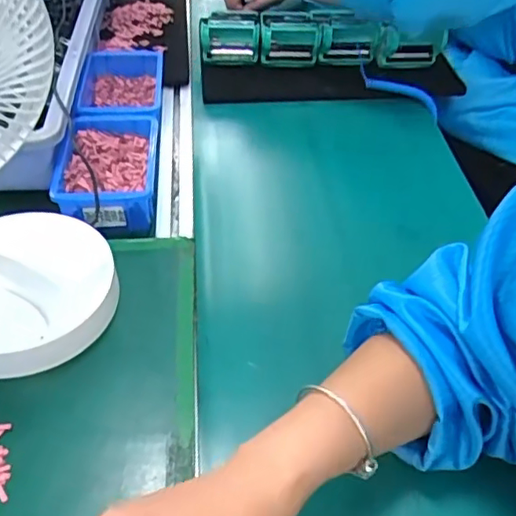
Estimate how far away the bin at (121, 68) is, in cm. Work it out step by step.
Edges: (78, 84), (162, 83)
Physical span ≈ 10.0 cm
Span in pixels = √((162 − 78)² + (84 − 83)²) = 84 px
Focal length ≈ 580 px
Distance from the camera = focal length × physical span / span in pixels = 580 × 10.0 / 84 = 69.0 cm
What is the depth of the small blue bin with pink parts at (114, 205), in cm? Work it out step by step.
Edges: (108, 116), (108, 238)
Physical span ≈ 12.6 cm
Span in pixels = 238 − 116 = 122 px
Distance from the camera = focal length × physical span / span in pixels = 580 × 12.6 / 122 = 59.9 cm
